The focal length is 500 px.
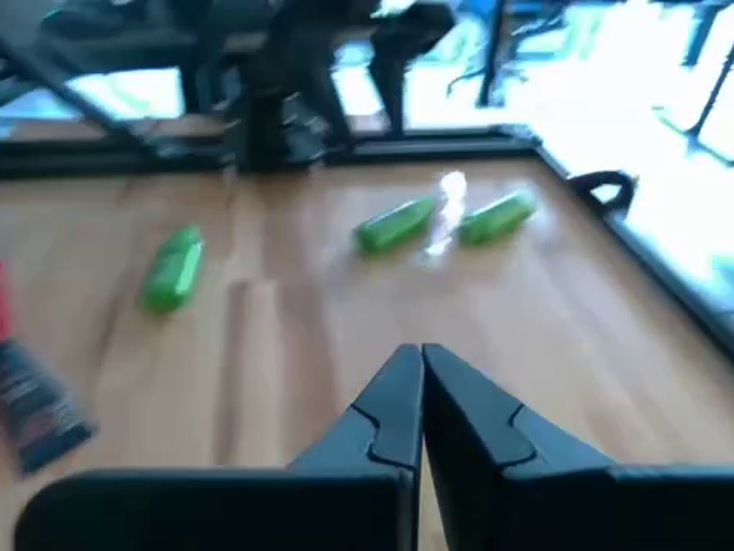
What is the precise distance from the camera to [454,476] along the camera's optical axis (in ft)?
0.25

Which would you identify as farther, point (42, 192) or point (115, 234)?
point (42, 192)

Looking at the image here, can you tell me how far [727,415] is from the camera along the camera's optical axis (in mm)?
361

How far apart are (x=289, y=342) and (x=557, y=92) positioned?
139.81 inches

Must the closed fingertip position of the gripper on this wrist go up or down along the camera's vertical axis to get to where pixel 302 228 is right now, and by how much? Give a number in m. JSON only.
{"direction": "up", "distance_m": 0.069}

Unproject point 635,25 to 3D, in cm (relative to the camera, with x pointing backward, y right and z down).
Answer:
(-344.5, 191.9, -178.7)

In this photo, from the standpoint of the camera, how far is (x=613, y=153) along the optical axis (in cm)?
276.2

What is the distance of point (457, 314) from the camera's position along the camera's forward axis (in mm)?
441

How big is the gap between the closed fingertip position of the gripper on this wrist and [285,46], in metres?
0.27

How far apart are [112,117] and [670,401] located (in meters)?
0.63

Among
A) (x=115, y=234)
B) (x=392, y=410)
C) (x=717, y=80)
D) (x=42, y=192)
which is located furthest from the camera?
(x=717, y=80)

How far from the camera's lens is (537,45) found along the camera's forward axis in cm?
347.7

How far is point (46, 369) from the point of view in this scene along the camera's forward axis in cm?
37.9

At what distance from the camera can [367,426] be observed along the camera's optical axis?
6.8 cm

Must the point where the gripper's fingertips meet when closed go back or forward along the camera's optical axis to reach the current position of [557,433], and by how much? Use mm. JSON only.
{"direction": "back", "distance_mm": 43}

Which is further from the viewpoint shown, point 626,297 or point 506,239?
point 506,239

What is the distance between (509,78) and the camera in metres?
3.49

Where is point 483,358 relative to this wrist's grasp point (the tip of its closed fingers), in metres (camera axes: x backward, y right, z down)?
(-0.292, 0.082, 0.050)

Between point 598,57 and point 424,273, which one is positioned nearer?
point 424,273

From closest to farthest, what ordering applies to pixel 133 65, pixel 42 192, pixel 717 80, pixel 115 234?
pixel 115 234
pixel 42 192
pixel 133 65
pixel 717 80

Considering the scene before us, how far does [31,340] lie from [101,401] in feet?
0.32

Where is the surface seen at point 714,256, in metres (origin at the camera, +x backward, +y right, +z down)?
(-2.002, 1.449, -0.079)

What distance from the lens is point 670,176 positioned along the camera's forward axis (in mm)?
2559

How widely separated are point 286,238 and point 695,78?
419.6 cm

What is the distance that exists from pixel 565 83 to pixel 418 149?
335.8 centimetres

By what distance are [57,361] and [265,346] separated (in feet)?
0.52

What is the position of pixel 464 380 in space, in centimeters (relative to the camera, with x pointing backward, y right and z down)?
(-8.4, 1.7, 1.8)
